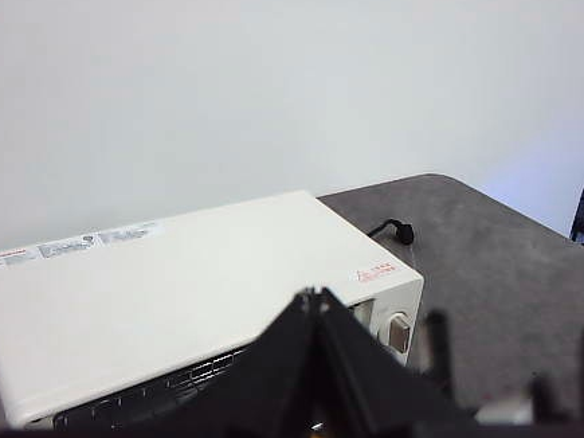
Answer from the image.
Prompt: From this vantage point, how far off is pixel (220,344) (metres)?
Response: 0.46

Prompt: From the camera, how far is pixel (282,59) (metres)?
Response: 0.97

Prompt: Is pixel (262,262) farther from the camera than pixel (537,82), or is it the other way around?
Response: pixel (537,82)

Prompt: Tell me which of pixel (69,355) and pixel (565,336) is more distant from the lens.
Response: pixel (565,336)

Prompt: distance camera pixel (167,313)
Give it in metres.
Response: 0.48

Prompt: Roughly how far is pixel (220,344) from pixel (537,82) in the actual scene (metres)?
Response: 1.16

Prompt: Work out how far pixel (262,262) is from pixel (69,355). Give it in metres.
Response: 0.19

